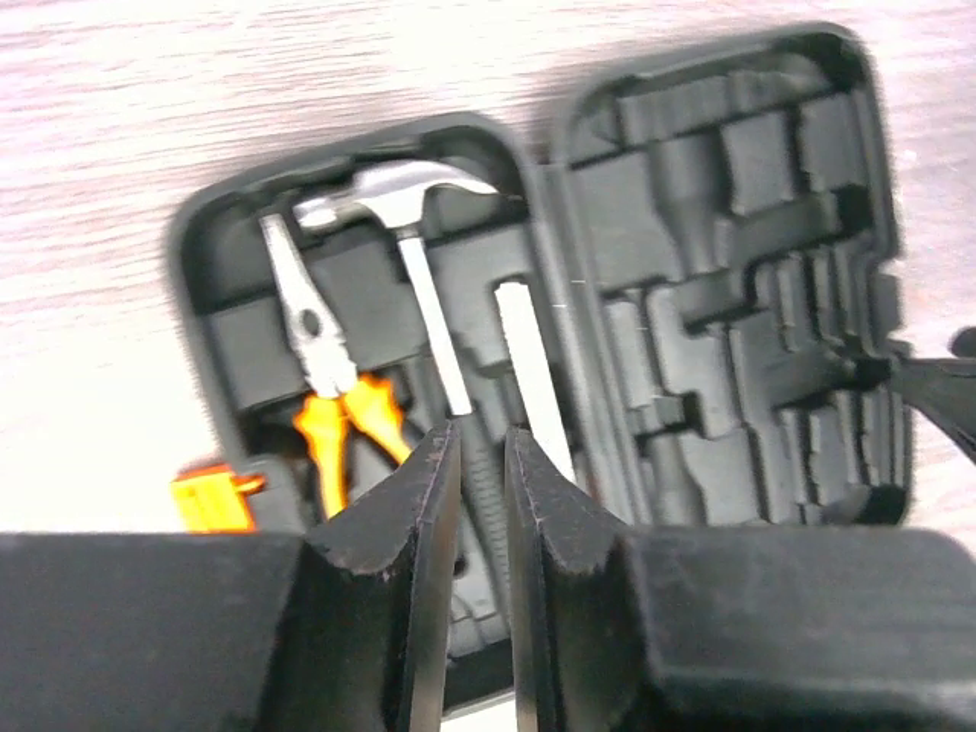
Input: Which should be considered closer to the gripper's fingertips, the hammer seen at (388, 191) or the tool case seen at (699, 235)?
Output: hammer
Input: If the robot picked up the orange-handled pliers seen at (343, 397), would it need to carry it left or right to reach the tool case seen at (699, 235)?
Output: right
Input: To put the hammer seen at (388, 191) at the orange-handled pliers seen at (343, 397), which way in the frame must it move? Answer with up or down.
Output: down
